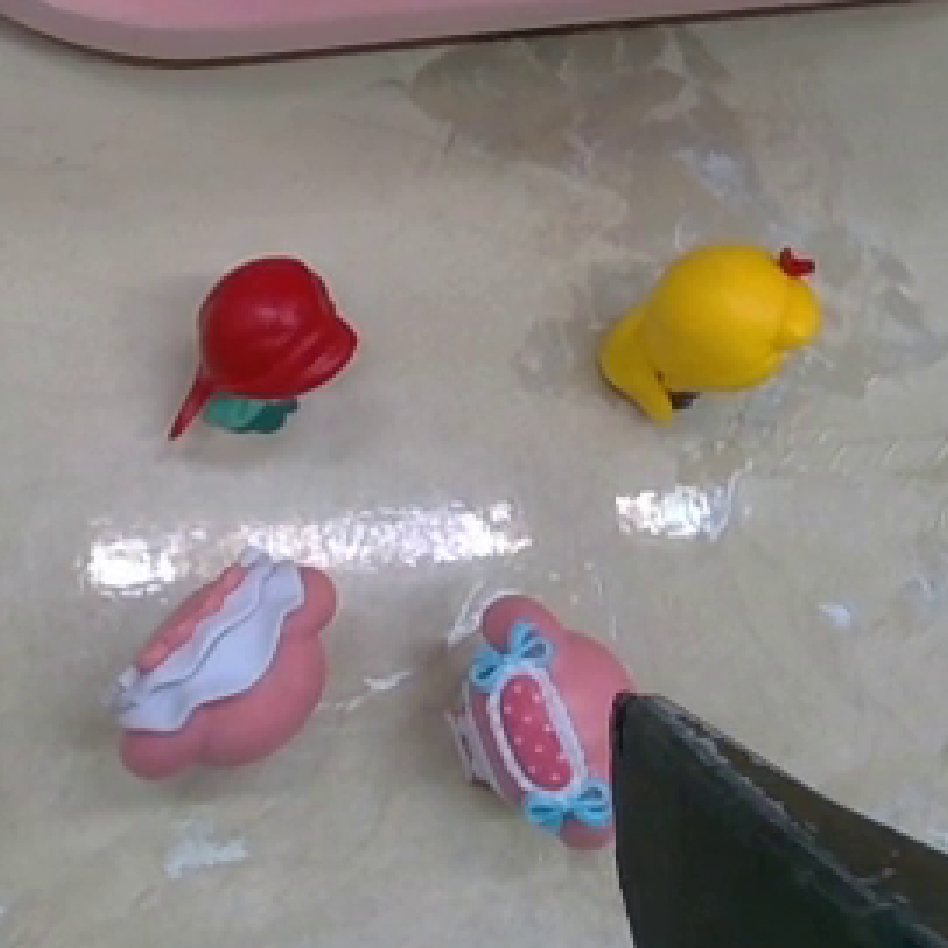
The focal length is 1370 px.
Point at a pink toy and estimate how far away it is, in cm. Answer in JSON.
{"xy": [229, 673], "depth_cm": 27.9}
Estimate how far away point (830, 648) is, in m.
0.368
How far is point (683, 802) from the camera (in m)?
0.123
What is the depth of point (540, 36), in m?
0.392
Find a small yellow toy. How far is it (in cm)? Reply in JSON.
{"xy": [718, 323], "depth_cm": 32.7}
